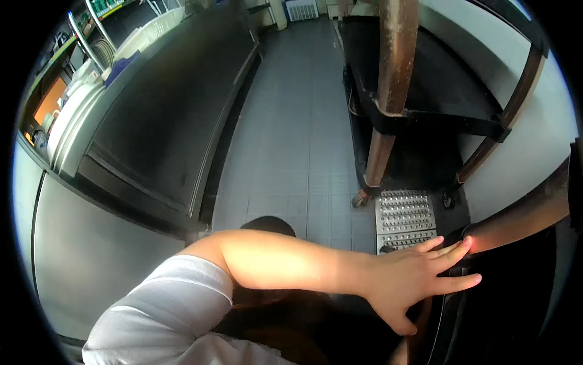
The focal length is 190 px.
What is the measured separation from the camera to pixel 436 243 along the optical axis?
0.227m

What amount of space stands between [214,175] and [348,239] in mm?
806

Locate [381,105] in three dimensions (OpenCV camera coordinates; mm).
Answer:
(169, -157, 334)

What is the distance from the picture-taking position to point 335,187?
0.854 metres

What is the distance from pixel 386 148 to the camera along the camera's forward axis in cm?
45.0

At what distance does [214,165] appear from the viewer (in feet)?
3.420

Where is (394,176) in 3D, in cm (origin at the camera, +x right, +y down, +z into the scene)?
(42.9, -3.0, 76.3)

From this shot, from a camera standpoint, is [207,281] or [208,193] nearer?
[207,281]

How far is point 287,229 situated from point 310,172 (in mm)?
554

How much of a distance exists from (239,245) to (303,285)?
98 mm

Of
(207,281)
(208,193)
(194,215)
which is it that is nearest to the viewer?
(207,281)

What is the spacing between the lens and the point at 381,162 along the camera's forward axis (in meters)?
0.508

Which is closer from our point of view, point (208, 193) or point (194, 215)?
point (194, 215)

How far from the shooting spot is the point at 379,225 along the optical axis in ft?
2.424

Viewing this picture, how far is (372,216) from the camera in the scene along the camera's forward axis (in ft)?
2.512

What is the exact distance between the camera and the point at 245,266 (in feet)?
0.721

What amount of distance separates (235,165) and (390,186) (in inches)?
32.26

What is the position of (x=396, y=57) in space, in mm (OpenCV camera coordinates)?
(153, -197, 217)

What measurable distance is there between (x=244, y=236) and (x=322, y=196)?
2.063ft

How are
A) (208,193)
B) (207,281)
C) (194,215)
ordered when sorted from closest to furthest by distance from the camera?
1. (207,281)
2. (194,215)
3. (208,193)

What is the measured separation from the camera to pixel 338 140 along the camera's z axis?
970mm

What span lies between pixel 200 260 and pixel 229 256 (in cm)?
4.1
